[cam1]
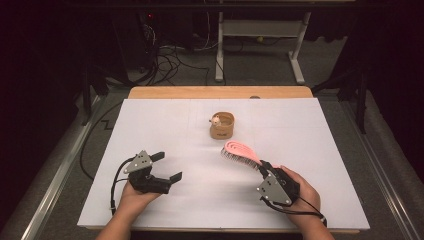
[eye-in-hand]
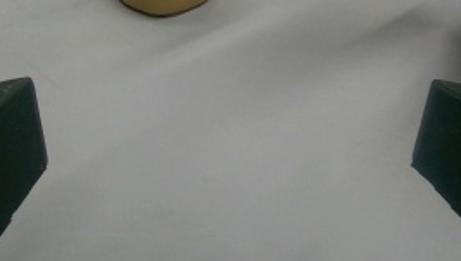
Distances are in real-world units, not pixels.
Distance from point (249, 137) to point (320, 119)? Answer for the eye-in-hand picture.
4.7 cm

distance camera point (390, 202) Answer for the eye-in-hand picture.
18.2 cm

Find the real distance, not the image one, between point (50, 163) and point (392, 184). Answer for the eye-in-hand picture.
16.3 cm

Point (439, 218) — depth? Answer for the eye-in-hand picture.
18.1 cm

